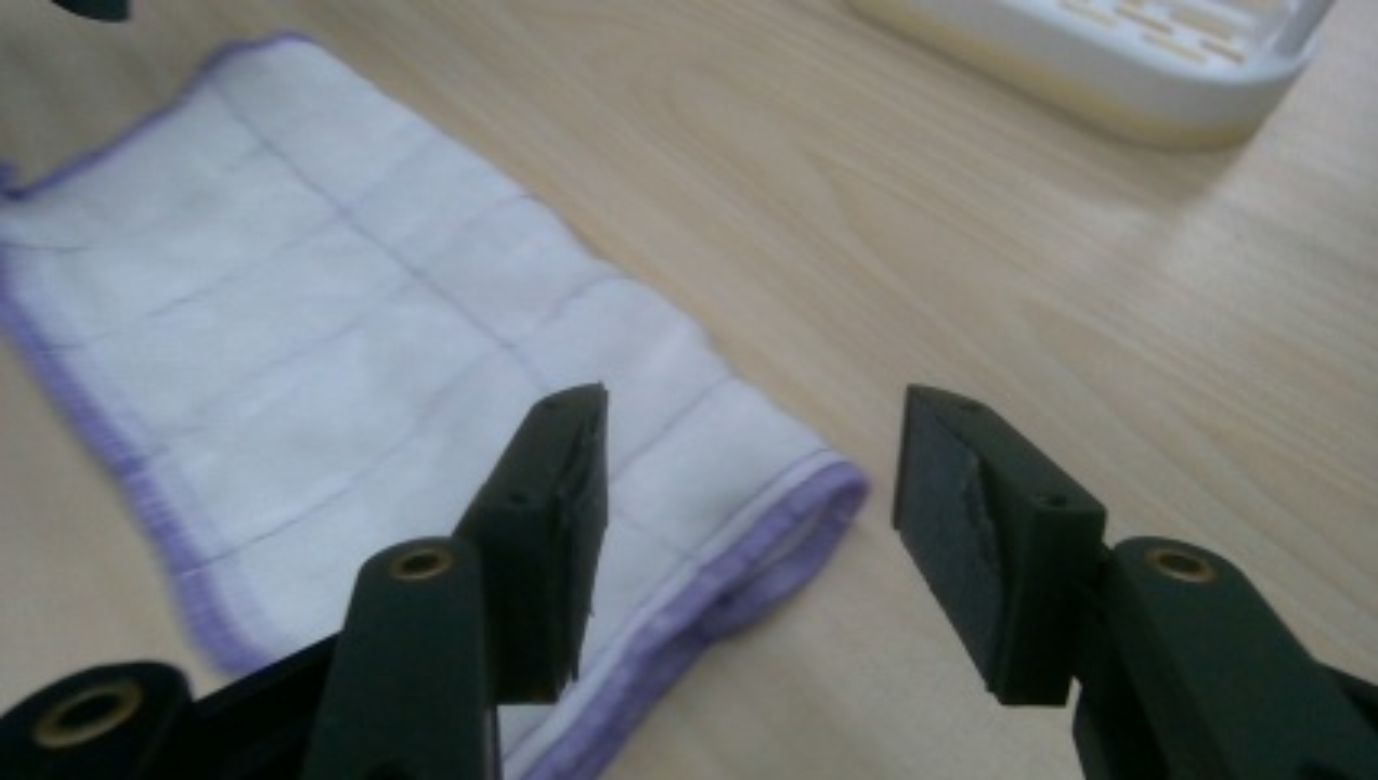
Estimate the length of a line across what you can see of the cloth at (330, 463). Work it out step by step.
True size ≈ 14.4 cm
Edges: (187, 623), (552, 216)
Size in the image = √((552 − 187)² + (623 − 216)²) = 547 px
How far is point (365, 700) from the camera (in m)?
0.051
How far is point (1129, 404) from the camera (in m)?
0.180
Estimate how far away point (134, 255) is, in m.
0.234
